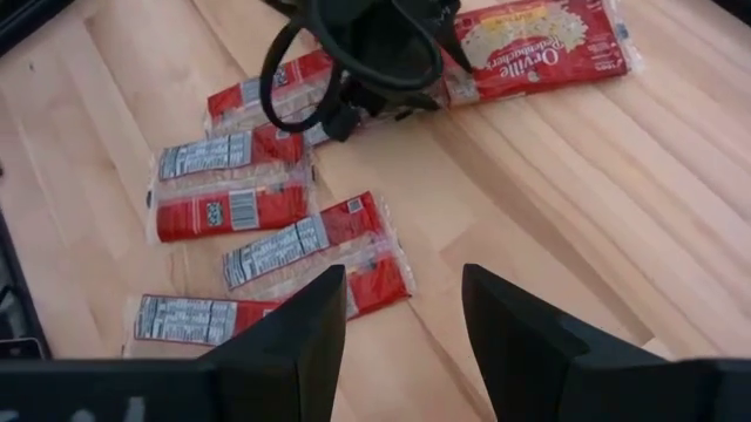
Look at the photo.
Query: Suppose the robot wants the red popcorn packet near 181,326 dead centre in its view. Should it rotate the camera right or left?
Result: left
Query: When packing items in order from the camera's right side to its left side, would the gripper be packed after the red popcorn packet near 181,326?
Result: no
